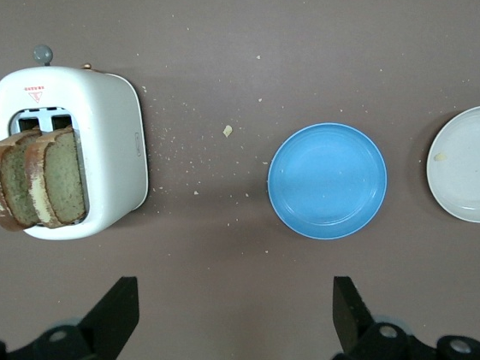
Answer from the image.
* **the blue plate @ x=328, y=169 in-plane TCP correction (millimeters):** 131 right, 7 up
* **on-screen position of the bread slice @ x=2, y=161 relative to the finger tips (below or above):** above
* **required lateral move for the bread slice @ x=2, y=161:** left
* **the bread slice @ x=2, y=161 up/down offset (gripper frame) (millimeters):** 43 up
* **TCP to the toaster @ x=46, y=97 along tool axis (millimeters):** 249
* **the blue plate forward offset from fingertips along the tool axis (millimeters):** 410
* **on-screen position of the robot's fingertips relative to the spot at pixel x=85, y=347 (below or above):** above
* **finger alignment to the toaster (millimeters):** 248 left, 116 up
